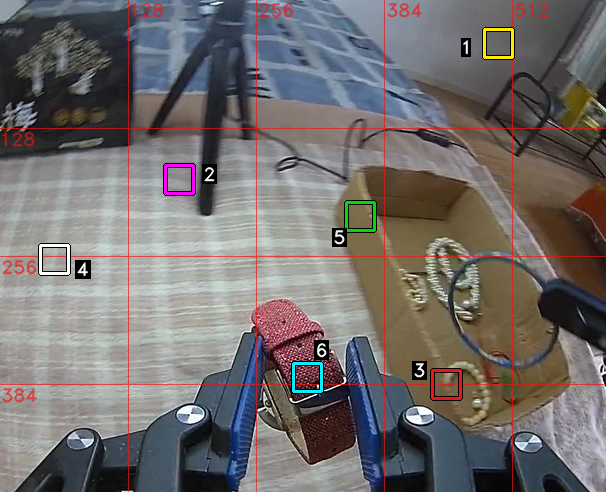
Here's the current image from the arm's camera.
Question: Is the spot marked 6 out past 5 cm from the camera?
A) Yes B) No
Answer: A)

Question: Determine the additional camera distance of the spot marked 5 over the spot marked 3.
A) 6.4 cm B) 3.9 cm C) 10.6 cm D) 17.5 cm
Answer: C)

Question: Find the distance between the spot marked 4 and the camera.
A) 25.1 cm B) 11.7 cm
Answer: A)

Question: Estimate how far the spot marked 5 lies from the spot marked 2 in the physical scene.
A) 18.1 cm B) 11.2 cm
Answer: A)

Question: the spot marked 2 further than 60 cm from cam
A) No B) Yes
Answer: A)

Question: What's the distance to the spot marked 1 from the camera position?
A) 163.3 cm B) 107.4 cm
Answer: A)

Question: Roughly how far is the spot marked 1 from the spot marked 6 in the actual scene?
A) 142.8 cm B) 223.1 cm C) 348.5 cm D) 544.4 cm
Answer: B)

